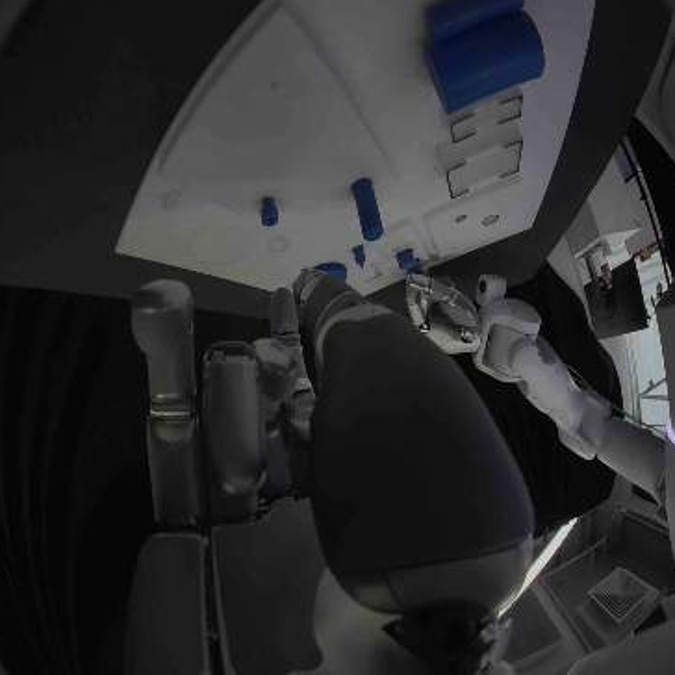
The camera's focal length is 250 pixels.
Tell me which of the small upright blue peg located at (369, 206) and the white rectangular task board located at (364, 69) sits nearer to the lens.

The white rectangular task board is nearer.

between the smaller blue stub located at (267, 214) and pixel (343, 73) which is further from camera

Probably the smaller blue stub located at (267, 214).

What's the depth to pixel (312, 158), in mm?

That's 145 mm.

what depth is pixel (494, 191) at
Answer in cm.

21.6 cm, roughly.

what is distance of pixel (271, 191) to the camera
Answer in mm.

Somewhere near 164 mm.

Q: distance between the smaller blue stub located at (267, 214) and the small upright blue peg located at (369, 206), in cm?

roughly 7.3 cm

